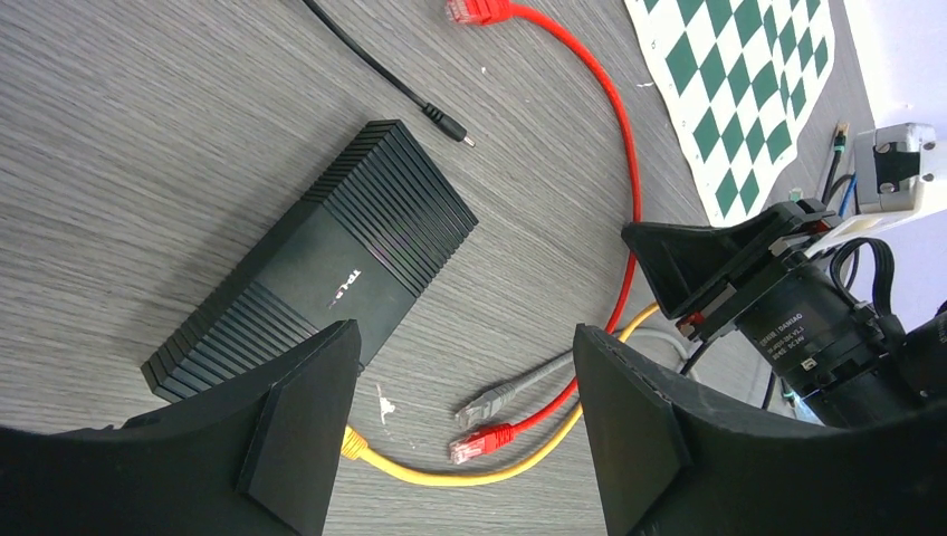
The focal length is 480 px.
### whats the distance to the red plug seen at 481,443 from the gripper fingers
[A] 10.6 cm [B] 26.6 cm [C] 16.8 cm
C

